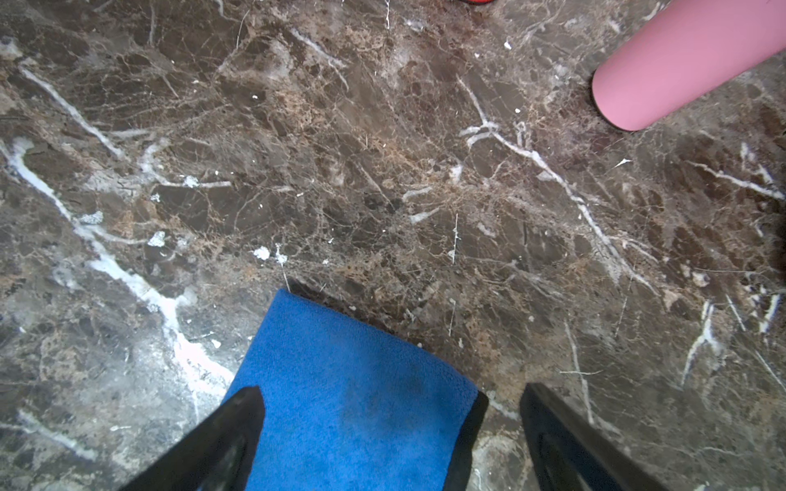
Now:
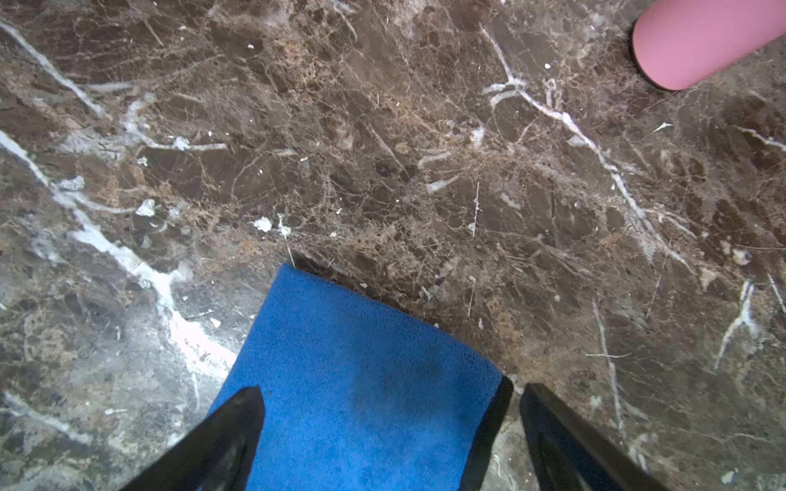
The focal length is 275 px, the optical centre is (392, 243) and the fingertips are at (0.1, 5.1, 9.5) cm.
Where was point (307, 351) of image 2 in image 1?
[300, 370]
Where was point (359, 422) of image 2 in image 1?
[347, 437]
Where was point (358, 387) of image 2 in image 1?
[347, 403]
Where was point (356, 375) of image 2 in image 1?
[344, 391]
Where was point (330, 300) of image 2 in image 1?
[321, 322]
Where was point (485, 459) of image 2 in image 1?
[465, 473]
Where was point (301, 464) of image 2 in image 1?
[292, 478]
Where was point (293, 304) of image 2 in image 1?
[288, 326]
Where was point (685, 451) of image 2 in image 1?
[657, 464]
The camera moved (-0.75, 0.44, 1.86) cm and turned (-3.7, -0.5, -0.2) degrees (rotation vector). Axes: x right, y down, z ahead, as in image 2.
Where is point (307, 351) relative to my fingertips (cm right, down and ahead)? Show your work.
In image 1: (300, 370)
Lens distortion: small
Without the rotation = (300, 370) rotated by (3.7, 0.5, 0.2) degrees = (305, 348)
Shift in y = 348 − 351 = -3 px, too small to triangulate
Depth ≈ 14.8 cm
Right of the camera ≈ -4.5 cm
Down from the camera ≈ 5.4 cm
Offset = (right, down, depth) − fingertips = (-4.5, 5.4, 14.8) − (0.1, 5.1, 9.5) = (-4.6, 0.3, 5.3) cm
If I closed now, would that point be between the fingertips? no
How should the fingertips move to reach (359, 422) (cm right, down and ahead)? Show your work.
In image 1: (347, 437)
Lens distortion: small, but non-square pixels can throw off triangulation
Depth ≈ 14.9 cm
Right of the camera ≈ -1.8 cm
Down from the camera ≈ 9.1 cm
Offset = (right, down, depth) − fingertips = (-1.8, 9.1, 14.9) − (0.1, 5.1, 9.5) = (-1.9, 4.0, 5.4) cm
If I closed now, would that point be between the fingertips? no
